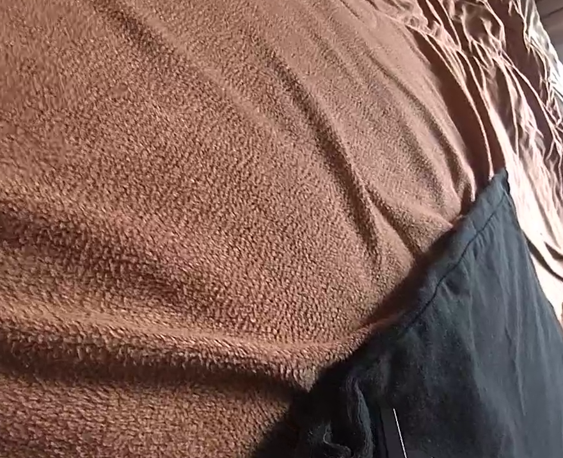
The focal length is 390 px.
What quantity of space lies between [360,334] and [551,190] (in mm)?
595

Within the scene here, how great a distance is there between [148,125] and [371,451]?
10.8 cm

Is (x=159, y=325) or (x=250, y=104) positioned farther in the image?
(x=250, y=104)

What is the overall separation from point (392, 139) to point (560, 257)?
457 mm

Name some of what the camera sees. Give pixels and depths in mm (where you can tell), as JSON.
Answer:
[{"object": "brown fleece blanket", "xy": [119, 192], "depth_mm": 90}, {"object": "black garment", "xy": [478, 321]}]

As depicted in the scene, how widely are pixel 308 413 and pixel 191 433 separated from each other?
0.04m

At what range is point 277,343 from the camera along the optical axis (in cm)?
10.6

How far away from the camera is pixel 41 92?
3.25 inches

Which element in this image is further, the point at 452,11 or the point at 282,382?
the point at 452,11

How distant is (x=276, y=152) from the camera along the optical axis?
0.14 meters

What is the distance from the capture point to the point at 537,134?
544 mm

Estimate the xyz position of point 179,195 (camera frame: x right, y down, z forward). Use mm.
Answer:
(-27, -9, 102)

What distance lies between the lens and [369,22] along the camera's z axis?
248mm

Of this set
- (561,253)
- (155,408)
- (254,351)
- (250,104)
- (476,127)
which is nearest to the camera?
(155,408)

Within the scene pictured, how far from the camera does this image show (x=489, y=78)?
0.49 metres

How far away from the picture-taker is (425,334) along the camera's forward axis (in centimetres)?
14.4

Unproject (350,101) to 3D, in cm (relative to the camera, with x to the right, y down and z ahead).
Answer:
(3.2, -6.5, 19.0)

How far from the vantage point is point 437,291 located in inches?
6.36
